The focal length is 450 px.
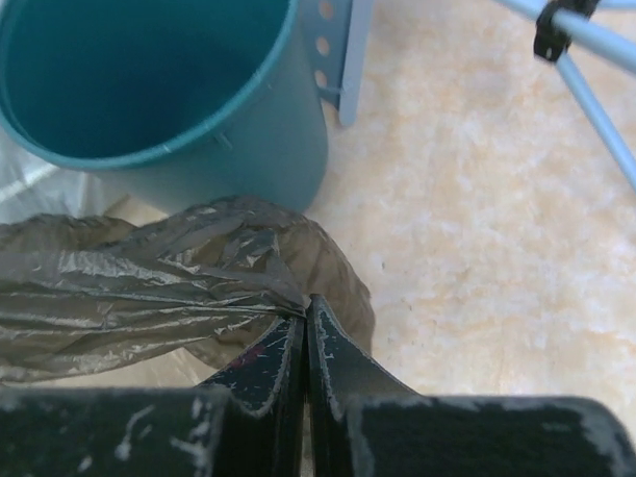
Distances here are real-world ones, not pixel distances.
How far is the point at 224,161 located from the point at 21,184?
28.8 centimetres

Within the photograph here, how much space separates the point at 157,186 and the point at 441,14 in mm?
463

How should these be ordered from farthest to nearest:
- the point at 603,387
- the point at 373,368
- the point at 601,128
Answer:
the point at 603,387 → the point at 601,128 → the point at 373,368

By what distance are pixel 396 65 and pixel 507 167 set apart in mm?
197

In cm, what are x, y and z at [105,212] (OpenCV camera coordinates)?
(-28.3, -3.4, 59.8)

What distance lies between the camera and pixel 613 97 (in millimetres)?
518

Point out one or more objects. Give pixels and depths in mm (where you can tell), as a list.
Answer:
- bin (179, 111): 546 mm
- bag (85, 295)

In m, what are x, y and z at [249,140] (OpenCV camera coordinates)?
(-0.049, -0.071, 0.324)

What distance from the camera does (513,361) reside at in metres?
0.46

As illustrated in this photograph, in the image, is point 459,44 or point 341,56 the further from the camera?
point 459,44

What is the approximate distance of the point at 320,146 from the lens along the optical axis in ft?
1.50

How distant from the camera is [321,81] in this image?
1.839ft

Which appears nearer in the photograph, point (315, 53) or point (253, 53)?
point (253, 53)

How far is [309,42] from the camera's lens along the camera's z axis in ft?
1.75

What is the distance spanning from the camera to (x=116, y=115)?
467mm

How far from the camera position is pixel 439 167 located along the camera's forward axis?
1.748ft

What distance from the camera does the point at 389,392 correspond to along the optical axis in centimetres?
7.2

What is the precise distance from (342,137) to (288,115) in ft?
0.74
